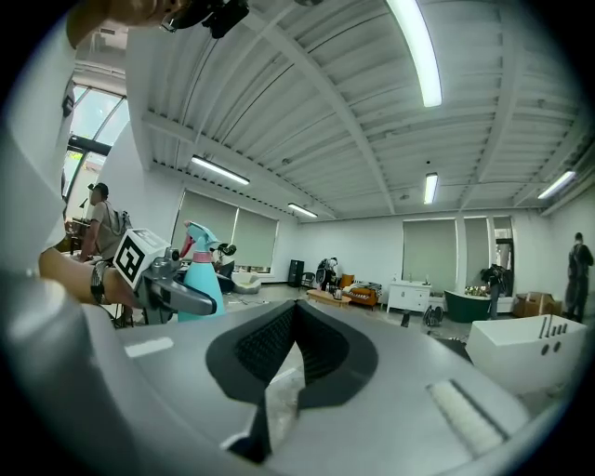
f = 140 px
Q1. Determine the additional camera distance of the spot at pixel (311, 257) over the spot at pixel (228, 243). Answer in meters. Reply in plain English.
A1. From the viewpoint, the spot at pixel (311, 257) is farther than the spot at pixel (228, 243) by approximately 1.26 m.

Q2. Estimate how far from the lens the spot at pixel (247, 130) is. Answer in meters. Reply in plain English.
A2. In camera coordinates, the spot at pixel (247, 130) has a depth of 1.80 m.

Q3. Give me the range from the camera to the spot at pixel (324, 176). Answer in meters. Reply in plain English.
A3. The spot at pixel (324, 176) has a depth from the camera of 2.82 m.

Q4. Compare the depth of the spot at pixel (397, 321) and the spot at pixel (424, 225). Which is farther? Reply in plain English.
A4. When the spot at pixel (397, 321) and the spot at pixel (424, 225) are compared by camera distance, the farther is the spot at pixel (424, 225).

